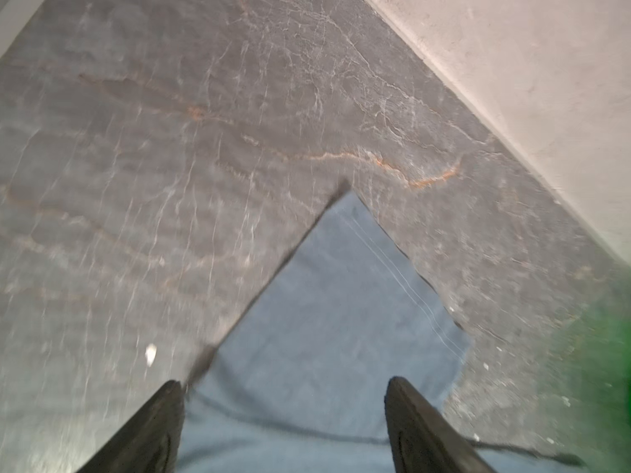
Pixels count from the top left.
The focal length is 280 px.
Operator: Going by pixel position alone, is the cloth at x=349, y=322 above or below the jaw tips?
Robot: Above.
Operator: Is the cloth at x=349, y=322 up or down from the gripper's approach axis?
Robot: Down.
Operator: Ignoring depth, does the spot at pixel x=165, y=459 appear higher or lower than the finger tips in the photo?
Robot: Lower.
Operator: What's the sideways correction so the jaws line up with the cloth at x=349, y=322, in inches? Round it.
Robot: Right 2in.
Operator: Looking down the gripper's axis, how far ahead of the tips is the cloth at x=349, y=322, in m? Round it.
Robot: ~0.12m.
